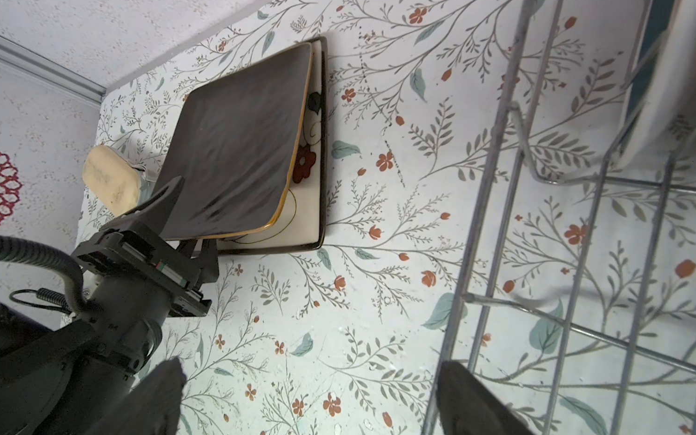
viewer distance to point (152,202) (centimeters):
26
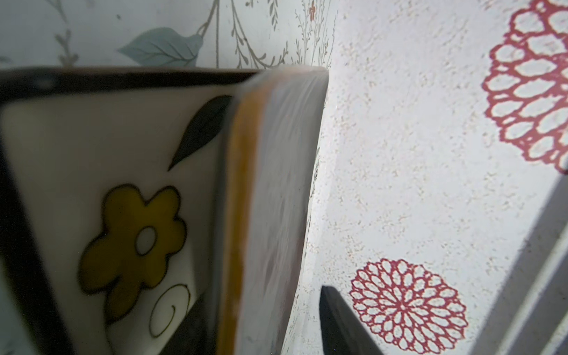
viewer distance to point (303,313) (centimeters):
52
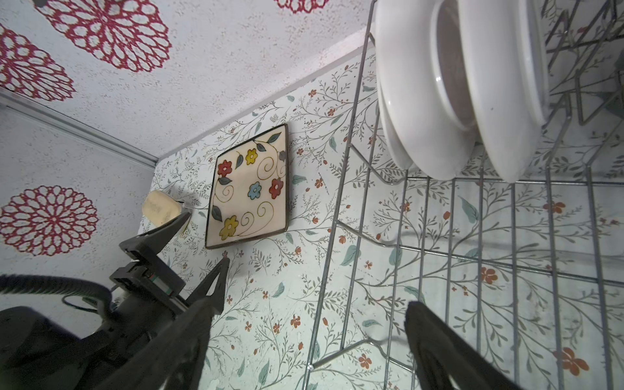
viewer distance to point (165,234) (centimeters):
26
